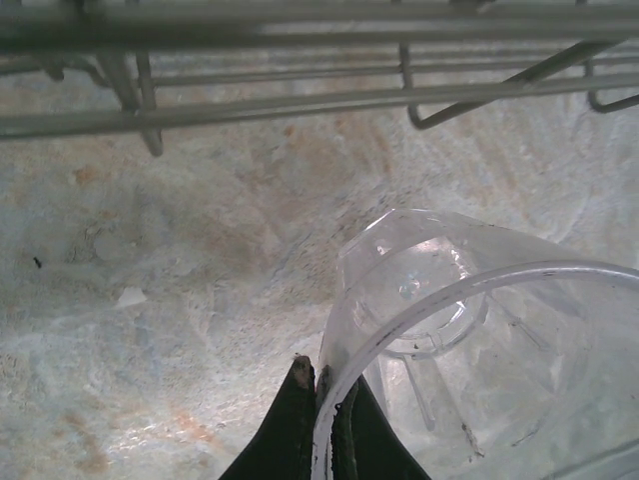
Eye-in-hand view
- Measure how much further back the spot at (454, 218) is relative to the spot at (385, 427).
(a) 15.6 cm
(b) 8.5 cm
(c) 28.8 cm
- (a) 15.6 cm
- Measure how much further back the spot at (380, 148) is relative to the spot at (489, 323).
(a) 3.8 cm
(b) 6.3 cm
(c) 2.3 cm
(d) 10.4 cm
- (b) 6.3 cm
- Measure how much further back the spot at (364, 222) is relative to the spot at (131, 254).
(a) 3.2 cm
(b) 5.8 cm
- (a) 3.2 cm
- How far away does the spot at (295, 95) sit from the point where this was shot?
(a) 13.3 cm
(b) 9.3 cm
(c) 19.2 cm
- (c) 19.2 cm
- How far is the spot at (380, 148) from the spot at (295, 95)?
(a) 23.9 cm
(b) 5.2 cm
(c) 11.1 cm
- (b) 5.2 cm
